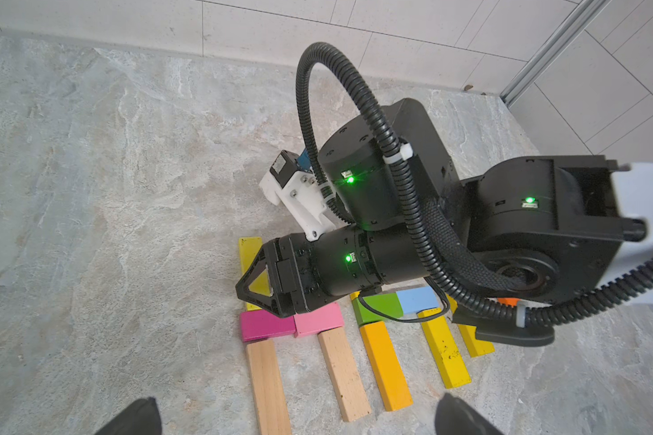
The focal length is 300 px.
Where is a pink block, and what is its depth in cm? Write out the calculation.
Location: (325, 319)
Opposite edges: (296, 326), (341, 313)
Size in pixels = √((341 - 296)² + (326 - 313)²) = 47 px
Real size ≈ 5.8 cm
Depth = focal length · real size / size in pixels = 300 · 5.8 / 47 = 37.0 cm
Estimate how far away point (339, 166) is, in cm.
17.8
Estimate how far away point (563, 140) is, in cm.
69.2
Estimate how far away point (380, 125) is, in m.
0.15
